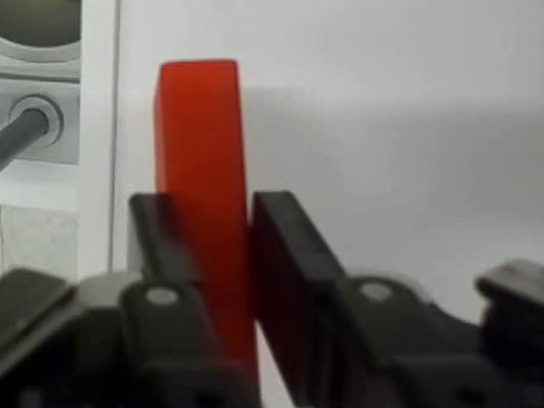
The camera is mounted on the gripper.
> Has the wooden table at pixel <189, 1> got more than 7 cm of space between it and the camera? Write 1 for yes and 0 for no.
The camera can't see the wooden table from here.
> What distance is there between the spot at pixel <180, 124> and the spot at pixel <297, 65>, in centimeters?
6.9 cm
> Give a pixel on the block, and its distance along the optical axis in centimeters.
<201, 129>, 17.3 cm
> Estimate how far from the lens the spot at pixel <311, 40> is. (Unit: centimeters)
23.2 cm
